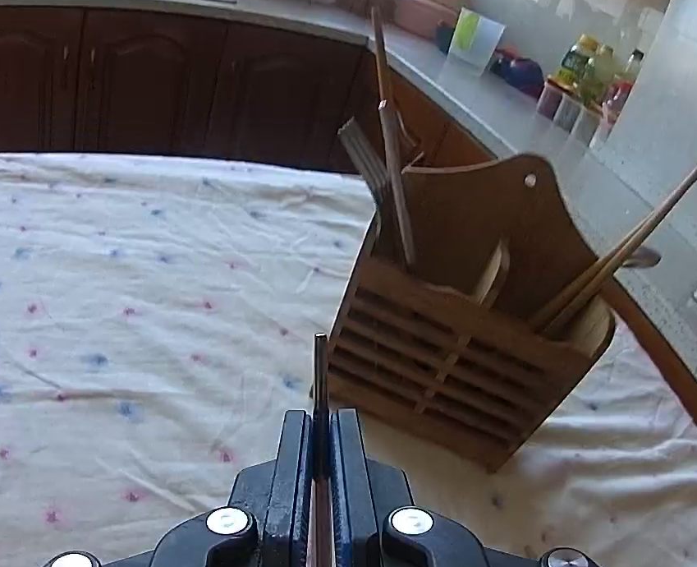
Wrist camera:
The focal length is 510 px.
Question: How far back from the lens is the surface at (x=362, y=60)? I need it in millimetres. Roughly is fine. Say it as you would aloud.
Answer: One thousand two hundred thirty-nine millimetres

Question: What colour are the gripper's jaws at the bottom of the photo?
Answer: Black

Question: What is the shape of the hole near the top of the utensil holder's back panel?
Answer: Round

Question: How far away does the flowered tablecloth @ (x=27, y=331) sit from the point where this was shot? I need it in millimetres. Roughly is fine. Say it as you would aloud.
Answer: Two hundred eighty-five millimetres

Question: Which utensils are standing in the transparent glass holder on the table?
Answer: The utensil holder on the table is not transparent glass but wood, and it contains chopsticks and a fork, among other utensils.

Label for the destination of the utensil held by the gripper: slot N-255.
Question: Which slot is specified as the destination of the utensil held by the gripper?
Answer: The specified destination is slot N-255.

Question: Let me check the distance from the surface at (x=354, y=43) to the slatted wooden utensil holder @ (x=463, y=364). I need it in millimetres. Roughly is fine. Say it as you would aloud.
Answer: One thousand one hundred fifty-three millimetres

